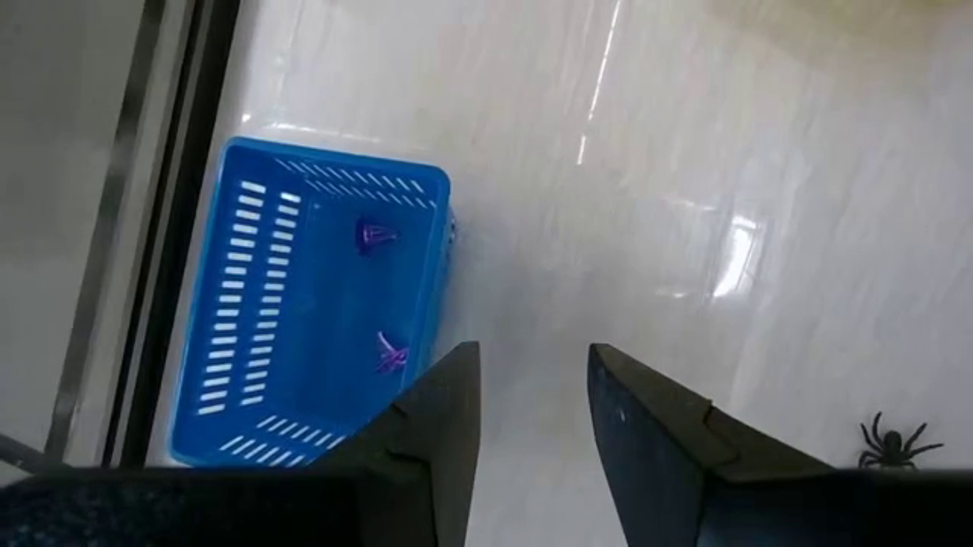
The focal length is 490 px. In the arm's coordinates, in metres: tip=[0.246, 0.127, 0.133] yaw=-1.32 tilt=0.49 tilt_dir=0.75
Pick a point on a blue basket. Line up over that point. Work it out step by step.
Blue basket: pixel (257, 306)
Spot straight below the gripper: (582, 337)
Offset right in the picture ≈ -0.165 m
Offset up in the picture ≈ 0.016 m
Picture right, in the arm's axes = (cos(yaw), sin(yaw)) = (cos(-1.32), sin(-1.32)) = (0.248, -0.969)
Picture up, in the arm's axes = (-sin(yaw), cos(yaw)) = (0.969, 0.248)
Move = offset right × picture right + offset up × picture up = -0.165 × (0.248, -0.969) + 0.016 × (0.969, 0.248) = (-0.025, 0.164) m
Target = tip + move = (0.246, 0.127) + (-0.025, 0.164) = (0.221, 0.291) m
Length of the move = √((-0.025)² + 0.164²) = 0.166 m
Lined up before moving (within 0.02 m)? 0.166 ≥ 0.02, so no
